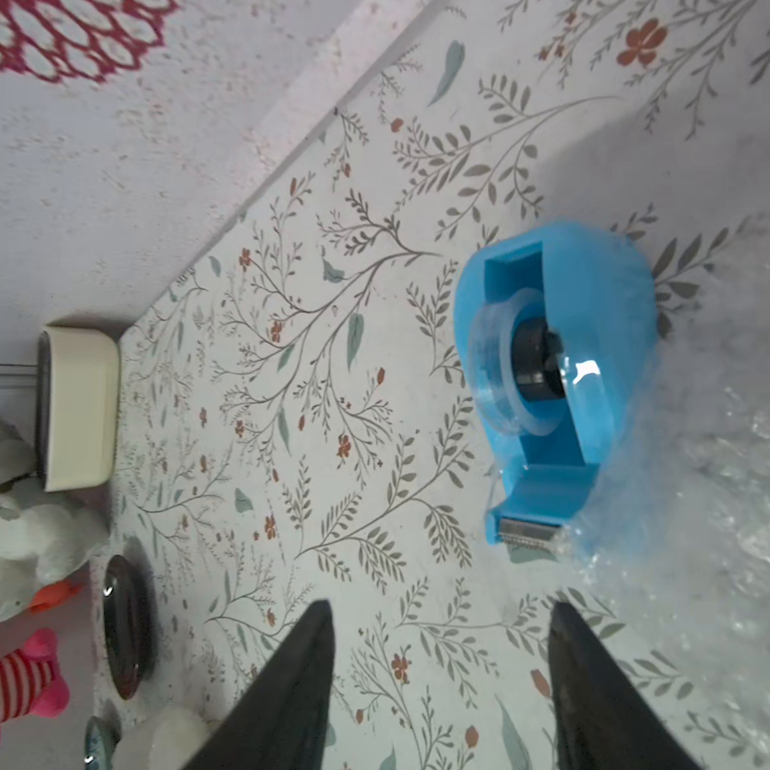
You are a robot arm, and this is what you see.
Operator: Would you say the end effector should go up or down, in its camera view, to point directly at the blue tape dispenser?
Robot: Up.
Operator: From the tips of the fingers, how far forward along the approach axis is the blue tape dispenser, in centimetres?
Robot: Around 5.8 centimetres.
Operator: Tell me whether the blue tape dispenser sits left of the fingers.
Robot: No.
